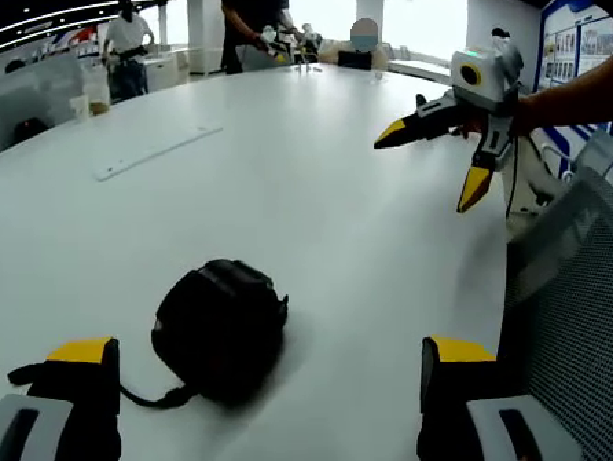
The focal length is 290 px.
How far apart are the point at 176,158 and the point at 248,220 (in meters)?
0.241

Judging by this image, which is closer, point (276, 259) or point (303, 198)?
point (276, 259)

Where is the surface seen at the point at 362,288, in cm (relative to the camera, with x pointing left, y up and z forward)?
(-5.6, -5.8, 28.2)

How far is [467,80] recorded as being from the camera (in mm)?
250

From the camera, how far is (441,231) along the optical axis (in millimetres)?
359

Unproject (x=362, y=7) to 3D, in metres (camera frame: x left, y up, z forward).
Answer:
(-1.154, 4.084, 4.164)

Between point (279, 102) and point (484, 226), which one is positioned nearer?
point (484, 226)

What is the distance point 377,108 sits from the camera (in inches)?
33.95

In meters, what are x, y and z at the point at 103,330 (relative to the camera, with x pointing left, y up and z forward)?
(0.182, -0.097, 0.207)

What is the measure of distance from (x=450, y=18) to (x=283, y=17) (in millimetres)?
4134

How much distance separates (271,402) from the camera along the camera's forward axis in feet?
0.619

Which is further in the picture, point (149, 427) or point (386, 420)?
point (386, 420)

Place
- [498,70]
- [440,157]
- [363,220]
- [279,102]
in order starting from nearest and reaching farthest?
1. [498,70]
2. [363,220]
3. [440,157]
4. [279,102]

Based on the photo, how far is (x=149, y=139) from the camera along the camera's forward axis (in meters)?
0.556

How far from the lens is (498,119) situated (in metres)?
0.260

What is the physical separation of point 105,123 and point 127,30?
224.4 cm

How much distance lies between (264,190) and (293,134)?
9.86 inches

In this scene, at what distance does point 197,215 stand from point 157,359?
20.0cm

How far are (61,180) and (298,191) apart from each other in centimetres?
45.7

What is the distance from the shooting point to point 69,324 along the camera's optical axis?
20.1cm

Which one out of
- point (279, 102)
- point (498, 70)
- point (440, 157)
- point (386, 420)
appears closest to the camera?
point (386, 420)

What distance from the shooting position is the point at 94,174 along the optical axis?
42.7 centimetres

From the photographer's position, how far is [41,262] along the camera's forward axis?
250mm
